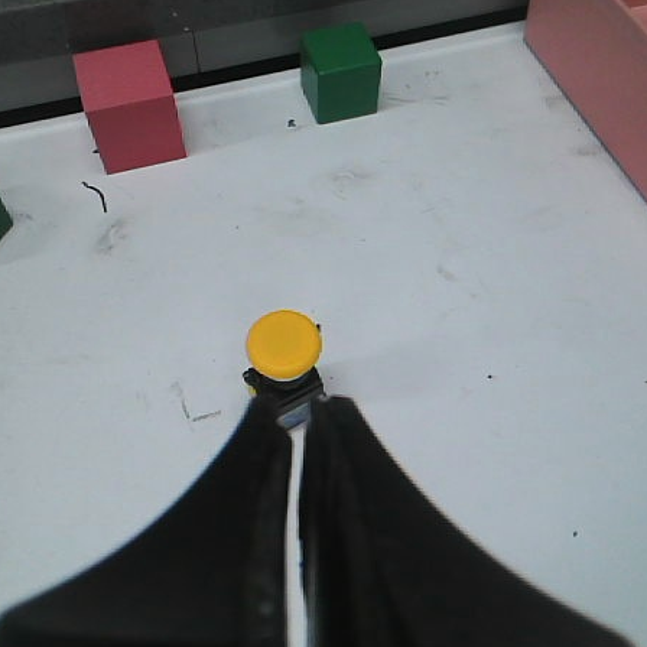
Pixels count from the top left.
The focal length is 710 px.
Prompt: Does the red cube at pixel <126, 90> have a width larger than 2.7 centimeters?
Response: yes

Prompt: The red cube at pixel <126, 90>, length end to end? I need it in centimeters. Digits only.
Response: 8.2

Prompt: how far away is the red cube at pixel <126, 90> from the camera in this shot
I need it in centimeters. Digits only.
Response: 47.3

